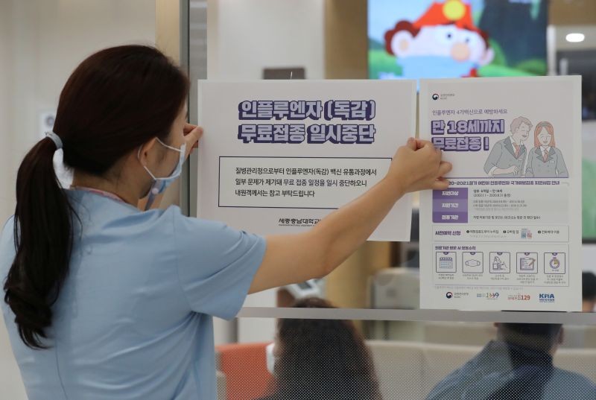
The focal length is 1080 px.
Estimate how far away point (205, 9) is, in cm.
216.5
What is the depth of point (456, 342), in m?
2.068
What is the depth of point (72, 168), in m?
1.612
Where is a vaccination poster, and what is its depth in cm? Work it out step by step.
Pixel: (504, 195)
Edges: (500, 309), (506, 79)
Apparent span = √((506 - 500)² + (309 - 79)²) = 230 px
Physical span ≈ 41.2 cm
Depth = focal length × physical span / apparent span = 1080 × 41.2 / 230 = 193.5 cm
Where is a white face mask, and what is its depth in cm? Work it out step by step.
Pixel: (166, 179)
Edges: (147, 207), (182, 143)
Apparent span = √((182 - 147)² + (207 - 143)²) = 73 px
Physical span ≈ 11.6 cm
Depth = focal length × physical span / apparent span = 1080 × 11.6 / 73 = 171.6 cm
